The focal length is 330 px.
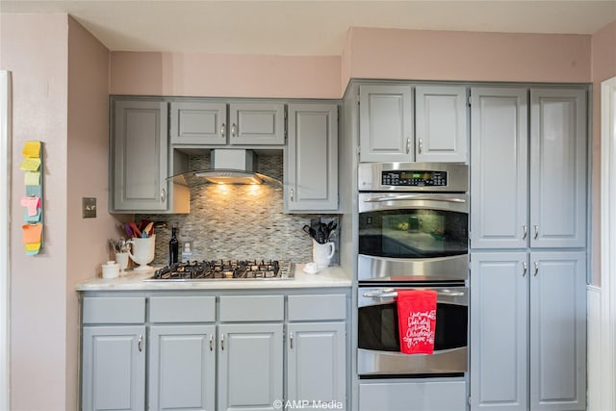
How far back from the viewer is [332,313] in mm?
2115

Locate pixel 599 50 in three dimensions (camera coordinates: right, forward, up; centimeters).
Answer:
(194, 216, 103)

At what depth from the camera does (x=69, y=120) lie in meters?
1.99

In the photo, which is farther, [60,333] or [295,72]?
[295,72]

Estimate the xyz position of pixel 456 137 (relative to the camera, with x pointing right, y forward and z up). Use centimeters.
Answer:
(97, 212, 45)

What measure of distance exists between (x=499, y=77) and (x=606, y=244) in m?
1.28

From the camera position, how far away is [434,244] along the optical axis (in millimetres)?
2090

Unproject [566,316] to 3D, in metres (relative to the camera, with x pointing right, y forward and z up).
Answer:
(1.72, 2.16, -0.74)

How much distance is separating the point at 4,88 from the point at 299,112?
5.98ft

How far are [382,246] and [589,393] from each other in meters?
1.71

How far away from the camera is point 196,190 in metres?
2.76

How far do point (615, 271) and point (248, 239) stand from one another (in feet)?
8.39

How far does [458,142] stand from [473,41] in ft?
2.29

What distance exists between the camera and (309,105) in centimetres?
248

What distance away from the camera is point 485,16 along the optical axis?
6.63ft

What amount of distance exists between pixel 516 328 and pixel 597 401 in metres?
0.70

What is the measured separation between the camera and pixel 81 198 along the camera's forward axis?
2.11 meters

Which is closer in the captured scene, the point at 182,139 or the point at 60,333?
the point at 60,333

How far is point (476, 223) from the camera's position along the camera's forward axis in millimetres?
2125

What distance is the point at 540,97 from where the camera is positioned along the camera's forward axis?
2.17 m
